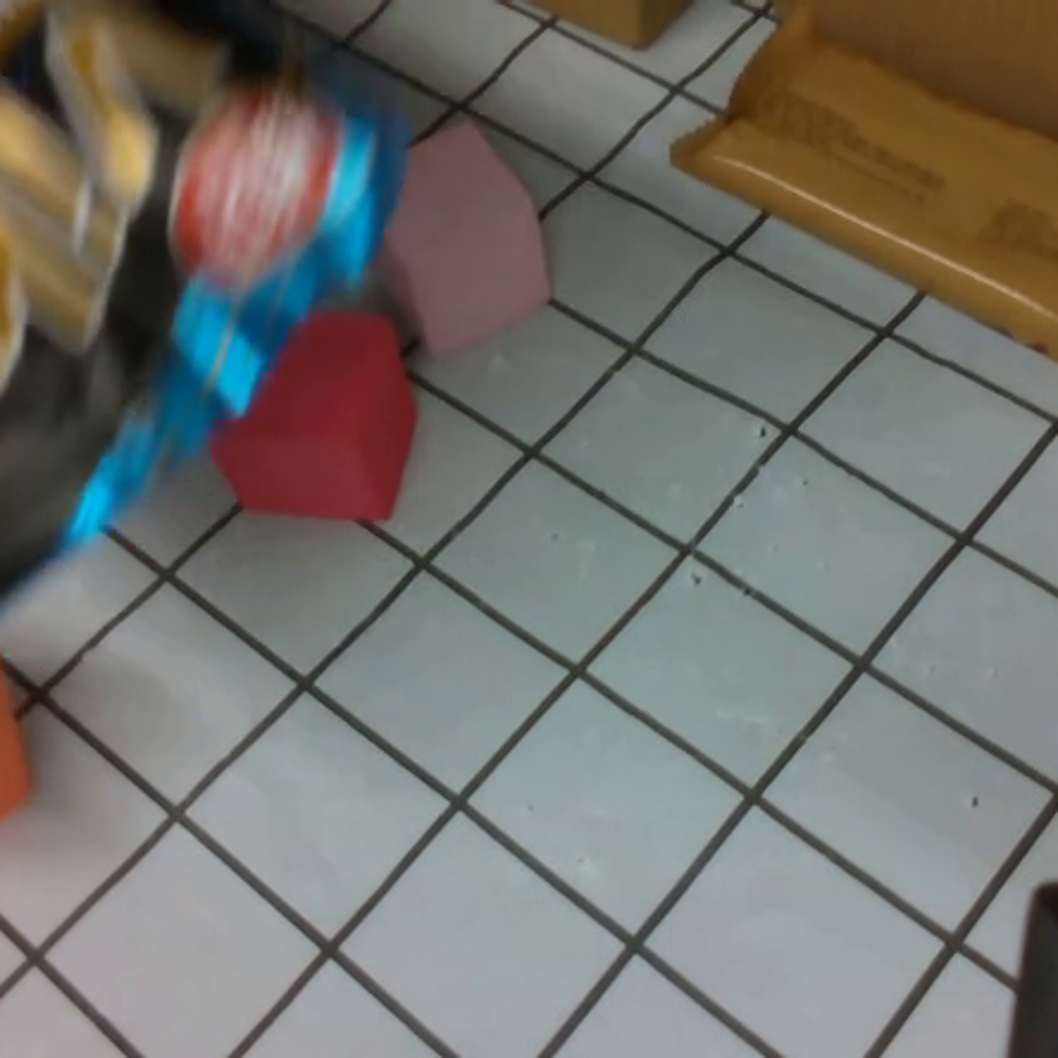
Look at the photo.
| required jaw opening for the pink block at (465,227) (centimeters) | 4 |
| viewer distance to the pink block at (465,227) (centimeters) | 34 |
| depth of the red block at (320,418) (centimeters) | 32 |
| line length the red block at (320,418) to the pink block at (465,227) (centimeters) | 6 |
